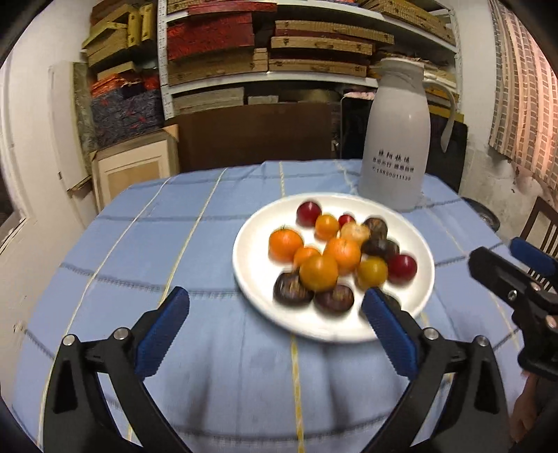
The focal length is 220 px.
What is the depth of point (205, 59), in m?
0.787
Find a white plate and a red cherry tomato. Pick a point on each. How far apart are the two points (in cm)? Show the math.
White plate: at (256, 273), depth: about 25.2 cm
Red cherry tomato: at (309, 211), depth: about 31.5 cm
Difference across the image: about 10.6 cm
Depth difference = 31.5 - 25.2 = 6.3 cm
Total distance = sqrt(difference across the image^2 + depth difference^2) = sqrt(10.6^2 + 6.3^2) = 12.3 cm
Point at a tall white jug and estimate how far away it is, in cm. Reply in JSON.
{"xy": [398, 132], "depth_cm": 30.4}
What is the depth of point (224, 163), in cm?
109.4
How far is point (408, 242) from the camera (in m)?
0.268
